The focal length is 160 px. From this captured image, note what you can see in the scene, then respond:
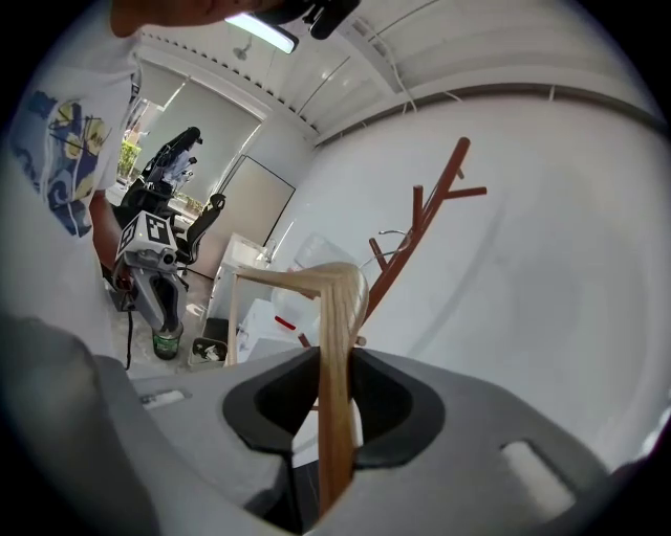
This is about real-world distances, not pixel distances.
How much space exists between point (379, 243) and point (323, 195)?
0.989 metres

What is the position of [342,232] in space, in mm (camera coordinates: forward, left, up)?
(974, -37, 219)

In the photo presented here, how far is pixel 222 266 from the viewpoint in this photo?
102.2cm

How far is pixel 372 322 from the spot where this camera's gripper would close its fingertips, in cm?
51.6

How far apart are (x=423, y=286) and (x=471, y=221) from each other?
288 mm

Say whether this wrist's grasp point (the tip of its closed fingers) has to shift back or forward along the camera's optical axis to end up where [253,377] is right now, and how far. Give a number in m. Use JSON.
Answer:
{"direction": "back", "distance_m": 0.049}

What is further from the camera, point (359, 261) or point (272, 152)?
point (272, 152)

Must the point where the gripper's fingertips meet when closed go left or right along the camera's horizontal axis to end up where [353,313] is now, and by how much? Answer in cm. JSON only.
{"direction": "right", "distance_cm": 2.1}

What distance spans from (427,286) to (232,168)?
2995mm

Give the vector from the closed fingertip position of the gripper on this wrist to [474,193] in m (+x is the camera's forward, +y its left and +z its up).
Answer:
(0.150, -0.302, 0.213)

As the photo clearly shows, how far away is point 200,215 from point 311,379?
2.068 meters

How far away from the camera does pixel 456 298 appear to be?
1.320ft

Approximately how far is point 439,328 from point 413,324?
8.5cm

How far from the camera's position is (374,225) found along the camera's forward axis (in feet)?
2.609

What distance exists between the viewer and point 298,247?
4.454ft

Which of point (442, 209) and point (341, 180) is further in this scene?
point (341, 180)

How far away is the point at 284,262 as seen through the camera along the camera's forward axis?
4.751ft

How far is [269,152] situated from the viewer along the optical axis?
85.25 inches

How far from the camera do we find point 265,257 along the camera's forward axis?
5.494 ft

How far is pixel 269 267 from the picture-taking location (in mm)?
1540

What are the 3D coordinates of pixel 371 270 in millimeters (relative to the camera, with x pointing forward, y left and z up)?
(691, -156, -12)

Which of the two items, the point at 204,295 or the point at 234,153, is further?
the point at 234,153

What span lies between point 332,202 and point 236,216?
1.660 m

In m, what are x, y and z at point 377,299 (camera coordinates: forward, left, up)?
(0.330, -0.089, -0.069)

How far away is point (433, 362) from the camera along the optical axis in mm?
377

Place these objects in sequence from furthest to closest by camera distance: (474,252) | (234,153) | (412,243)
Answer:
(234,153) > (474,252) > (412,243)

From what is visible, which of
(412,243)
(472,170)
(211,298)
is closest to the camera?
(412,243)
